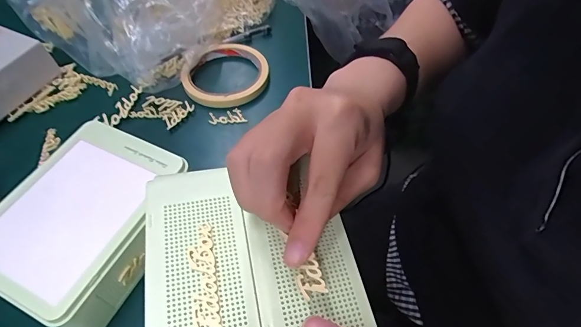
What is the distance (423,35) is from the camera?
340 millimetres

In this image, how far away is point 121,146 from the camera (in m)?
0.299

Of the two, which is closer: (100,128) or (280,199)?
(280,199)

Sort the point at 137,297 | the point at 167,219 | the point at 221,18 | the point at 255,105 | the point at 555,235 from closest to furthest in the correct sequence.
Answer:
the point at 555,235 → the point at 167,219 → the point at 137,297 → the point at 255,105 → the point at 221,18

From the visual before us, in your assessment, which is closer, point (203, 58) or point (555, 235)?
point (555, 235)

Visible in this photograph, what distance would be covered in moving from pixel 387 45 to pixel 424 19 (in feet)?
0.300

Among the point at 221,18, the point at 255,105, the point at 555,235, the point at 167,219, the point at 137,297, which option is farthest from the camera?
the point at 221,18

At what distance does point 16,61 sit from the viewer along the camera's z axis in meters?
0.376

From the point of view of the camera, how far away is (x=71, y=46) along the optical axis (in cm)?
45.1

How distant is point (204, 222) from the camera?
0.675ft

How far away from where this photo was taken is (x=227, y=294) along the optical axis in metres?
0.185

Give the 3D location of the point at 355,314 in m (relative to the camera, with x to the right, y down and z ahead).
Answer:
(0.032, 0.073, 0.181)

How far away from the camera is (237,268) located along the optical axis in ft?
0.634

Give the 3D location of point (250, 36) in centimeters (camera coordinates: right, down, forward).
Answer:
(-5.0, -15.6, 46.1)

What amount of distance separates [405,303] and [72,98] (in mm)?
420

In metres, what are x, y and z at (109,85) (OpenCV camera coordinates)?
(-0.199, -0.086, 0.409)

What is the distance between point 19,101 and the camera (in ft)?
1.280

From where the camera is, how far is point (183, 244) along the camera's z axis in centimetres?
19.8

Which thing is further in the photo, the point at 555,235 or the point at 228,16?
the point at 228,16

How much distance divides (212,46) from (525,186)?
1.165 feet

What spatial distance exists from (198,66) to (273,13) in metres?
0.134

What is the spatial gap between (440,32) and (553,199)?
22.6 cm

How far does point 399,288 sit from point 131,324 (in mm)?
263
